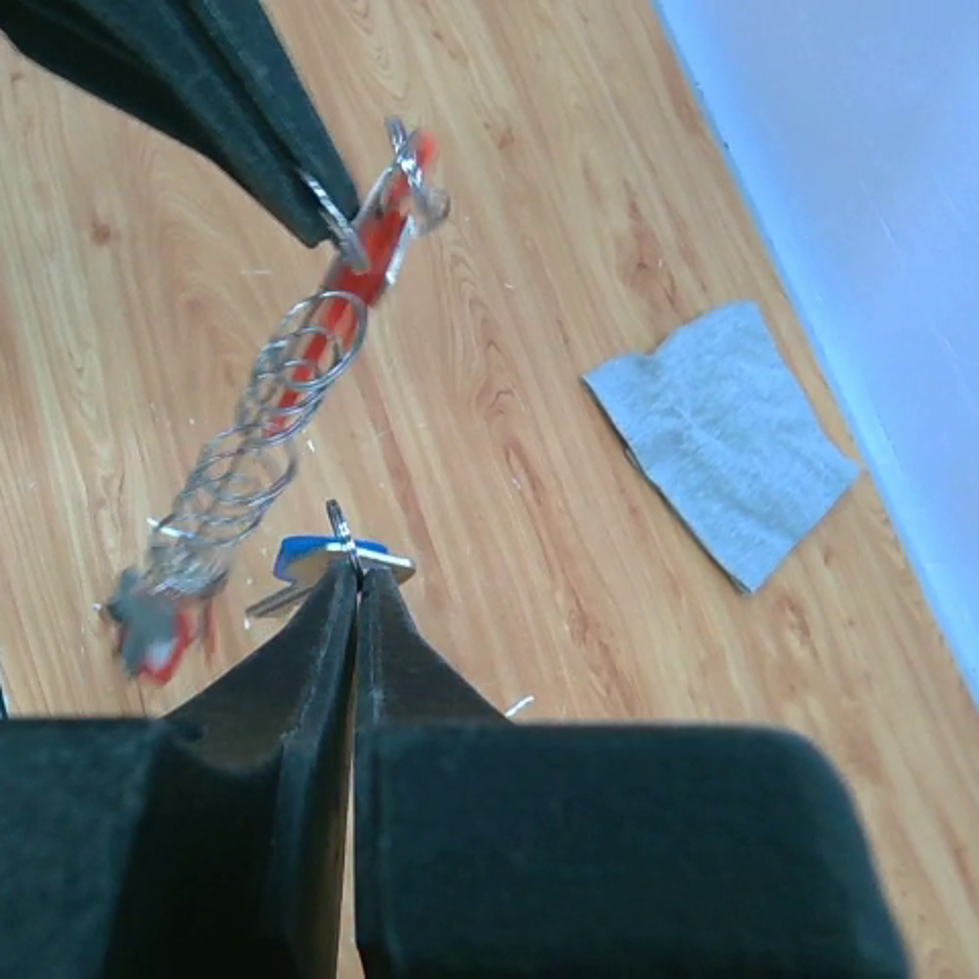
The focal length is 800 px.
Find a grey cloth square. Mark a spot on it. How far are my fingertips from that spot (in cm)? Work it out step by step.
Where the fingertips would meet: pixel (359, 589), depth ≈ 14.9 cm
Grey cloth square: pixel (710, 408), depth ≈ 62.9 cm
Forward = object depth − fingertip depth = 62.9 − 14.9 = 48.0 cm
Right of the fingertips ≈ 25.9 cm
Down from the fingertips ≈ -8.0 cm
Total distance = √(forward² + right² + down²) = √(48.0² + 25.9² + (-8.0)²) = 55.1 cm
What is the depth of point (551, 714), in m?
0.536
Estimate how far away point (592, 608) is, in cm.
56.4
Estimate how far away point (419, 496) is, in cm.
54.5
